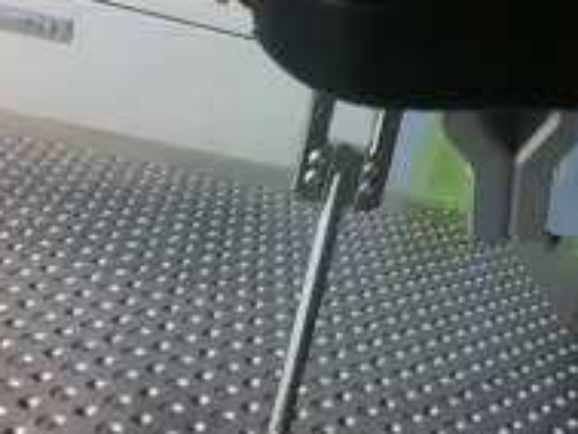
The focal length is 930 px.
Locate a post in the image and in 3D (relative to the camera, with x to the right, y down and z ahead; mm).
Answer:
(301,331), at (5, 41, 339)

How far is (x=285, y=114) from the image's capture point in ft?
3.81

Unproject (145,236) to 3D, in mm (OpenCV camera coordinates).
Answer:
(-79, 11, 539)

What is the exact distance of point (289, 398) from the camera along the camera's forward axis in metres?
0.35

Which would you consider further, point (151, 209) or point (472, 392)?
point (151, 209)

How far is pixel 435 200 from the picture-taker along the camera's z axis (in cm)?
74.2

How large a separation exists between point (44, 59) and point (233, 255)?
0.69m

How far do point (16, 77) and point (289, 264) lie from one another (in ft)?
2.33

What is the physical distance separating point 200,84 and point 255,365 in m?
0.78

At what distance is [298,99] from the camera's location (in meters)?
1.16

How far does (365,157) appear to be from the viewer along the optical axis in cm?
31.8

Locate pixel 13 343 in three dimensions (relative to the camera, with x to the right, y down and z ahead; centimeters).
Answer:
(-10.9, 5.1, 39.9)

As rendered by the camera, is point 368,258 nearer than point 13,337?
No

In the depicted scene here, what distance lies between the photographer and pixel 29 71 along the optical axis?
1151 mm

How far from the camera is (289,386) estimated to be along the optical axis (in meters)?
0.34

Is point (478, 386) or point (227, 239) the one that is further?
point (227, 239)

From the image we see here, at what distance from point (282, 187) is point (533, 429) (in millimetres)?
318

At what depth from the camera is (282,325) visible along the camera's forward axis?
0.47 m
